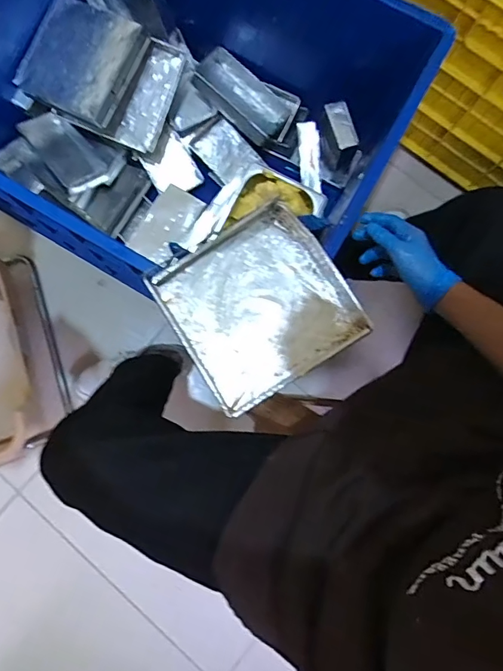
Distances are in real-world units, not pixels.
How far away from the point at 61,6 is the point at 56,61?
0.127 meters

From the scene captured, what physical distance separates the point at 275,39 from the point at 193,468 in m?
0.875

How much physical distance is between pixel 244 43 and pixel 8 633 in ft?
4.364

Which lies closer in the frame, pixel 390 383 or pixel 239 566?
pixel 239 566

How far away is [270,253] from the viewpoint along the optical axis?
662 millimetres

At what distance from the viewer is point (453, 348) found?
0.592 m

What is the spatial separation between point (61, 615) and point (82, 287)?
2.308ft

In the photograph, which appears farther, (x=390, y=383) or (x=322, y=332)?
(x=322, y=332)

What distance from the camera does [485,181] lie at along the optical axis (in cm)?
107.9

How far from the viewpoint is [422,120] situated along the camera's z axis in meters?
1.036

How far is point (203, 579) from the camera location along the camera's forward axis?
1.841ft

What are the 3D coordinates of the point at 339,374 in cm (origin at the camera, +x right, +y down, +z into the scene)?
(19.2, 8.2, 105.4)

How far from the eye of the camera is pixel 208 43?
1.017 meters

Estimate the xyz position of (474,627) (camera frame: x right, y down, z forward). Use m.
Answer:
(0.115, 0.151, 0.267)

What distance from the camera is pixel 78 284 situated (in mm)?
1074

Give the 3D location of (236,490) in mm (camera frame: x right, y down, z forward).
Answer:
(-20, 180, 558)

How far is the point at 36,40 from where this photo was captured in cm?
93.3

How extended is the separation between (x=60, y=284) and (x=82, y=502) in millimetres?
651

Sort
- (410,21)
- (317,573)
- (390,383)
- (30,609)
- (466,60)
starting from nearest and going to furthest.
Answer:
(317,573), (390,383), (410,21), (466,60), (30,609)

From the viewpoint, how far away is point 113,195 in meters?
1.030

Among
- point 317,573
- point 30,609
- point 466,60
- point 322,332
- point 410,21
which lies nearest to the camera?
point 317,573

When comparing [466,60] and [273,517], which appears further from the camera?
[466,60]

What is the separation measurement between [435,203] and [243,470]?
3.004 ft
